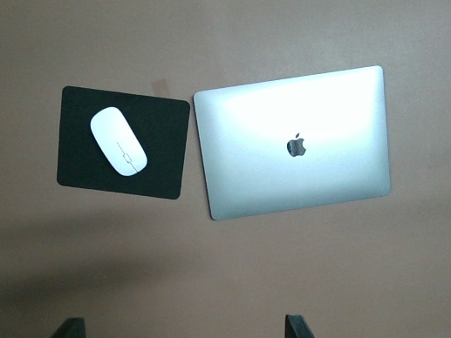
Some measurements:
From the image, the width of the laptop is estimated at 0.210 m.
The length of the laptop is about 0.300 m.
